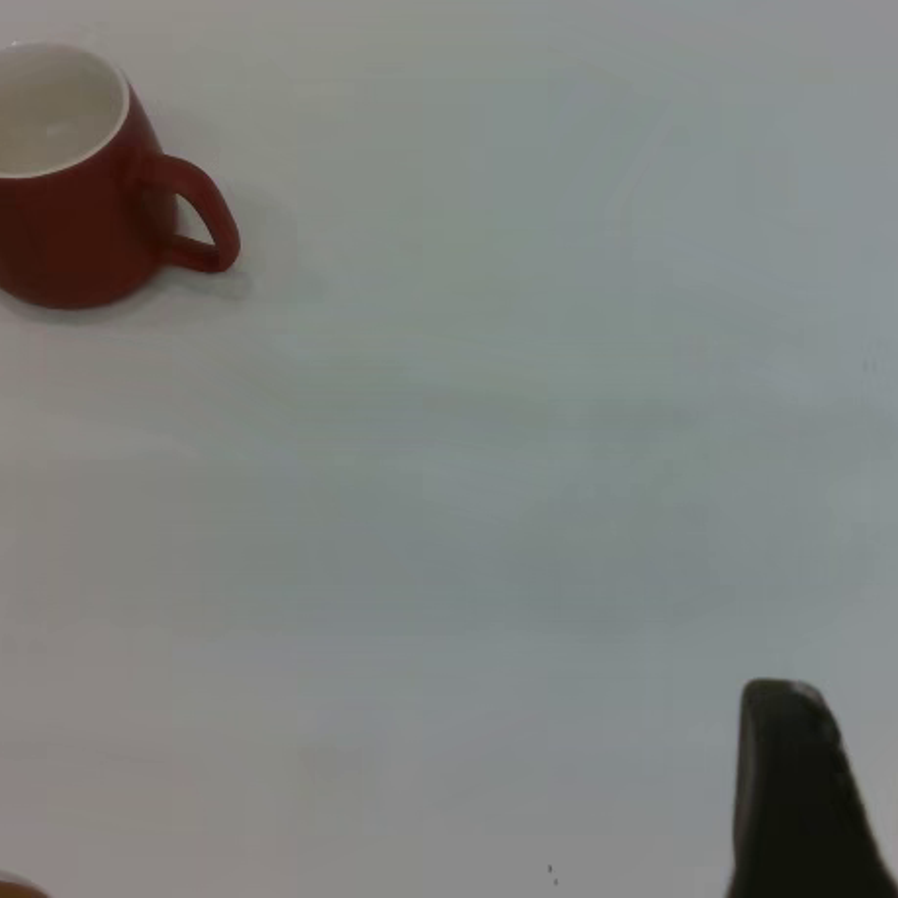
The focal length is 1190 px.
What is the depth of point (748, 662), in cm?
48.5
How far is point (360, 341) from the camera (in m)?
0.55
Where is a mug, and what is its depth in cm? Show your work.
Location: (49, 173)
Edge pixels: (41, 43), (115, 301)
Apparent size = √((115 - 41)² + (301 - 43)²) = 268 px
Actual size ≈ 11.1 cm
Depth = focal length × actual size / apparent size = 1190 × 11.1 / 268 = 49.3 cm
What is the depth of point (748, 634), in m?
0.49
